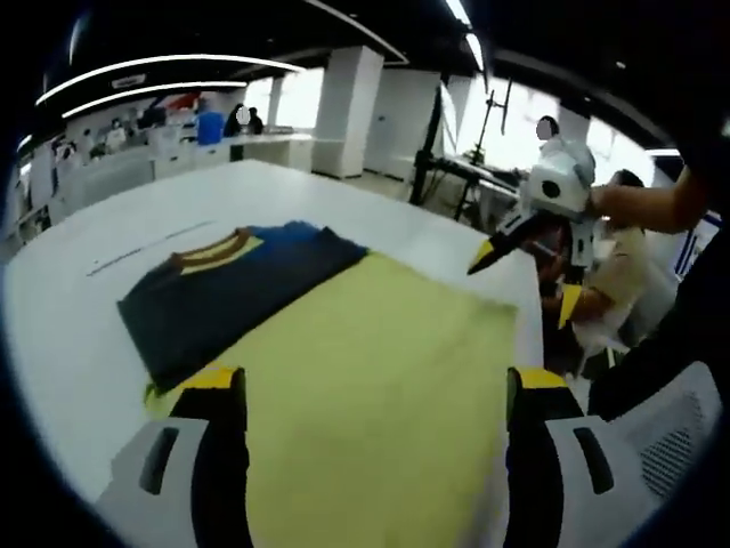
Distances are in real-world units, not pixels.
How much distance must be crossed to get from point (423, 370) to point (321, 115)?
4.788m

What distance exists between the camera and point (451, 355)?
224 mm

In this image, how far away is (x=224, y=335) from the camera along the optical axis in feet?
0.605

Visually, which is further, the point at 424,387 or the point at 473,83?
the point at 473,83

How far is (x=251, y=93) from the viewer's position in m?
4.480

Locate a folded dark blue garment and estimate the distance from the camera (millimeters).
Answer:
(228, 291), 232 millimeters

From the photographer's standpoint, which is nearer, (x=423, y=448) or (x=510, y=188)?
(x=423, y=448)

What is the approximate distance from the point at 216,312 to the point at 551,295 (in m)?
1.138

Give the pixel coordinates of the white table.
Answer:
(69, 331)

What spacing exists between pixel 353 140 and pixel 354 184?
894mm

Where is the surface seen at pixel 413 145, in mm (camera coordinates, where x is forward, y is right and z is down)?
(4358, 765, -2439)

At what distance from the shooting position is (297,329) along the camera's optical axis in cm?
21.9

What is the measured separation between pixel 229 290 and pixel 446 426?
9.97 inches

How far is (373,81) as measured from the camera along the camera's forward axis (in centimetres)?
359.6

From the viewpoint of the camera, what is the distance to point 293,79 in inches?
162.52

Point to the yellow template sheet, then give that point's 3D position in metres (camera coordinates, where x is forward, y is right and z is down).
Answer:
(388,377), at (0.192, 0.011, 0.093)

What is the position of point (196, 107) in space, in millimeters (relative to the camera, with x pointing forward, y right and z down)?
(3559, -4192, -3764)

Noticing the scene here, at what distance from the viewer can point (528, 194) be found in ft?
0.781

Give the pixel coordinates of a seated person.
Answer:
(616,274)

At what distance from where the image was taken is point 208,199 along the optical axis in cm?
46.9
